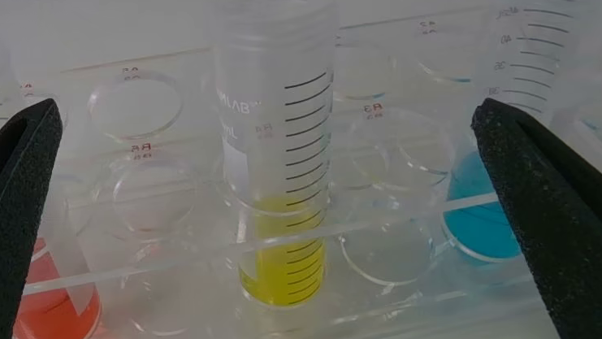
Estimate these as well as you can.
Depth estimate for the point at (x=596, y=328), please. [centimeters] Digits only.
9
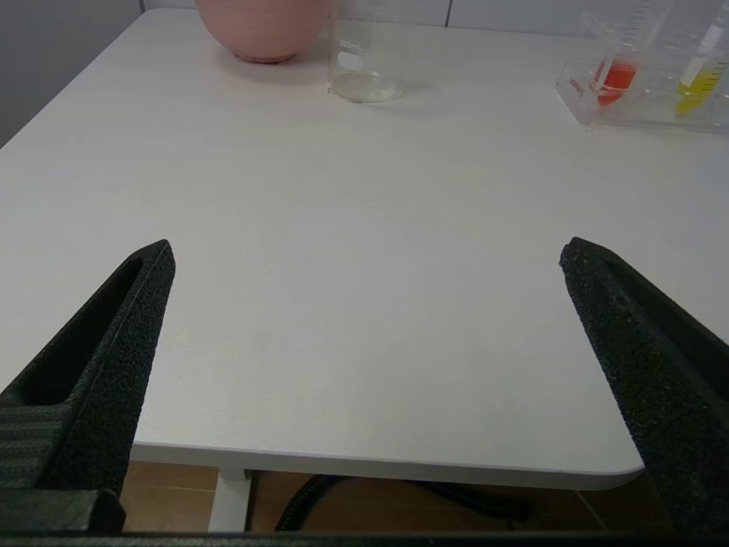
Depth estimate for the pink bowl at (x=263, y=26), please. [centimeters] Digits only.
46
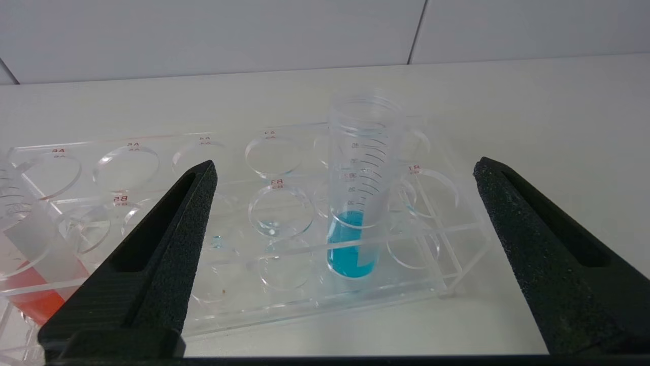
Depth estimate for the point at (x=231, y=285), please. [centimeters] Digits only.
21
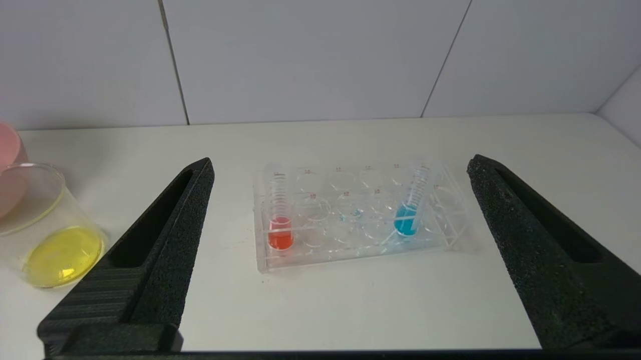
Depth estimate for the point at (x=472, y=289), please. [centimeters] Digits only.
39
